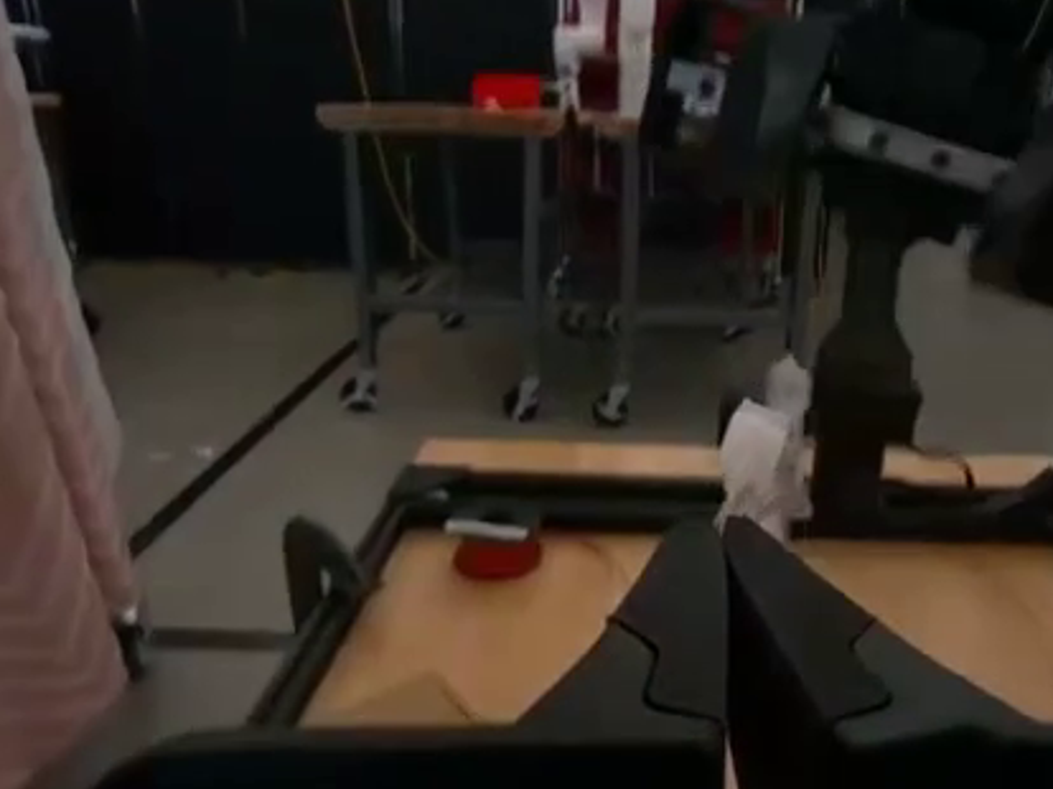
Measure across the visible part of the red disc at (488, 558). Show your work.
Real span ≈ 6.4 cm
Edges: (454, 558), (540, 558)
Apparent span = 540 - 454 = 86 px
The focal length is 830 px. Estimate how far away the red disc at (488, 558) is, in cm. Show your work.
Depth = focal length * real span / apparent span = 830 * 6.4 / 86 = 61.8 cm
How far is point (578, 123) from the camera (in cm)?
257.1
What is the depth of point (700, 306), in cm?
296.0
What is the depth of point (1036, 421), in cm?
288.2
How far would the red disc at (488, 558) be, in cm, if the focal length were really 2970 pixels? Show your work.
Depth = focal length * real span / apparent span = 2970 * 6.4 / 86 = 221.0 cm
